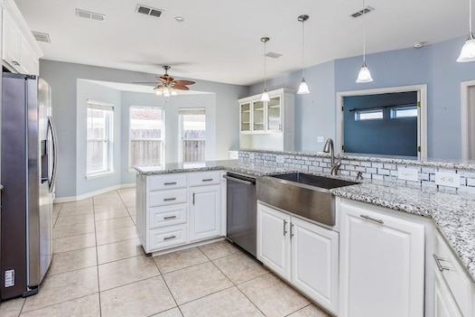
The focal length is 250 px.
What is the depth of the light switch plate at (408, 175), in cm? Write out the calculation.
Opposite edges: (397, 173), (418, 175)
Physical size ≈ 15.2 cm
Size in pixels = √((418 − 397)² + (175 − 173)²) = 21 px
Depth = focal length × physical size / size in pixels = 250 × 15.2 / 21 = 181.0 cm
